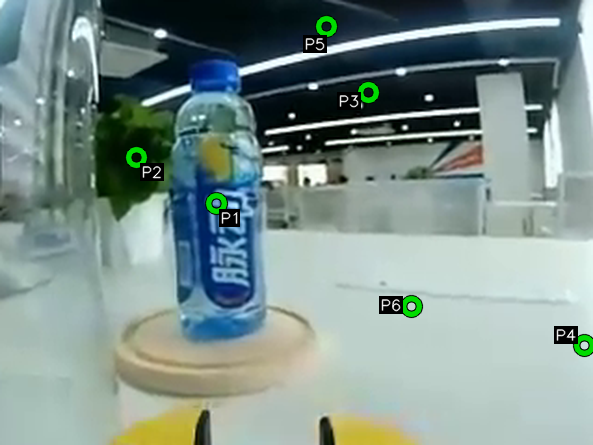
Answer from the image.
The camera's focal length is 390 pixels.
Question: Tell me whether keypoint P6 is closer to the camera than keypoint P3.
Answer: yes

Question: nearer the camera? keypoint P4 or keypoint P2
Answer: keypoint P4

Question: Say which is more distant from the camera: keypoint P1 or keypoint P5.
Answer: keypoint P5

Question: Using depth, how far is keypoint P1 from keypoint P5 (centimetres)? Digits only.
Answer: 399.6

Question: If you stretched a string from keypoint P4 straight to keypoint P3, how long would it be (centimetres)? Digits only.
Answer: 506.3

